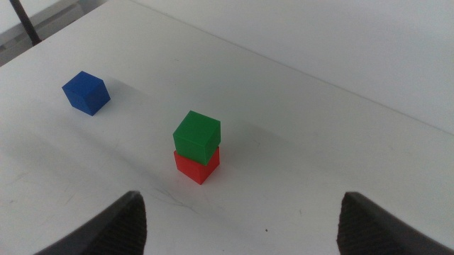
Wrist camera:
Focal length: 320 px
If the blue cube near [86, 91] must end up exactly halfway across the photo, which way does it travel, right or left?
right

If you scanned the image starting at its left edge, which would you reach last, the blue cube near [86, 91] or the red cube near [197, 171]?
the red cube

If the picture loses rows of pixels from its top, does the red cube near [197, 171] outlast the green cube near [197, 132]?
yes

